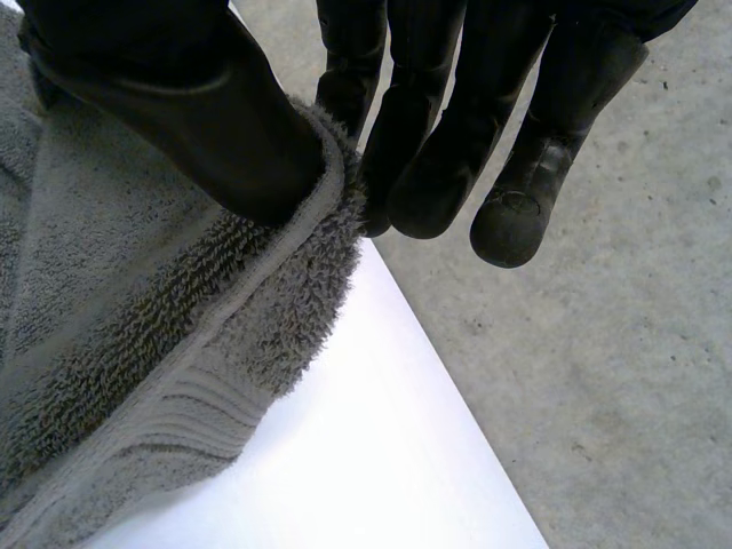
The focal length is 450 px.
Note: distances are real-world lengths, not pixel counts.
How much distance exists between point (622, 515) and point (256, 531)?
480mm

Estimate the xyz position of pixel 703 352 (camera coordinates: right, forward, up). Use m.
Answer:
(0.400, 0.522, -0.096)

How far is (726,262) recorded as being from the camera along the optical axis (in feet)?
1.67

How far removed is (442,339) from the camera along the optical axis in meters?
0.68

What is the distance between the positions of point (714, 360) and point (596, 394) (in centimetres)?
13.4

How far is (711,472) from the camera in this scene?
52.3 cm

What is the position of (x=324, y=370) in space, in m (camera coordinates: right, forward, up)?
(-0.041, 0.496, -0.109)

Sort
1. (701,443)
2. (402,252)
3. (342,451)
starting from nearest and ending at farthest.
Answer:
(342,451) < (701,443) < (402,252)

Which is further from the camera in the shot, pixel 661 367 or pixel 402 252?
pixel 402 252

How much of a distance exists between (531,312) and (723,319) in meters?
0.21

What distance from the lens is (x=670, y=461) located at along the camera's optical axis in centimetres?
54.2

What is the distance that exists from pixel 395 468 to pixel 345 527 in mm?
100

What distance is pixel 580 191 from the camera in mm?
578

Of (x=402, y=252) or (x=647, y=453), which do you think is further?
(x=402, y=252)

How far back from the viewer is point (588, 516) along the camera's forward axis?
588 mm

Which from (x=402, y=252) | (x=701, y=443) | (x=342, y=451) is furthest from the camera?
(x=402, y=252)

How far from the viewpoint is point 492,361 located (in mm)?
641

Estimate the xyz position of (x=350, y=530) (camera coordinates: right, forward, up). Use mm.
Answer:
(-10, 413, -239)

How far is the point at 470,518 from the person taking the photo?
1.730ft

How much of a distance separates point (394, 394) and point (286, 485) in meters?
0.20

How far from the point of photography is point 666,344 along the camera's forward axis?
1.770 ft

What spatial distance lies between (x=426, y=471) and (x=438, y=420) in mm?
81
